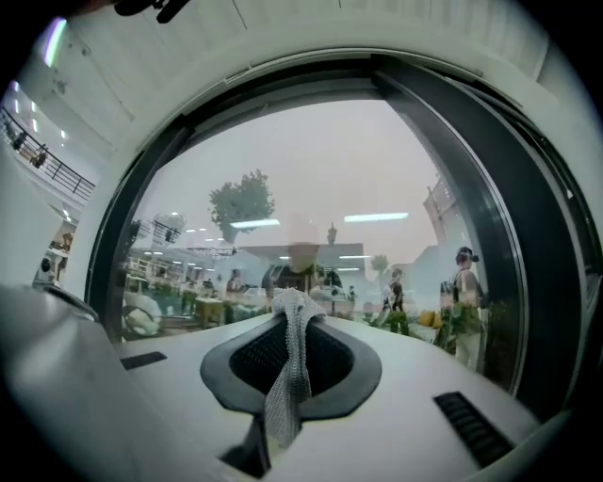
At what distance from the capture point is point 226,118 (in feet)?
2.982

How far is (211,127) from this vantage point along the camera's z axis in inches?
37.54
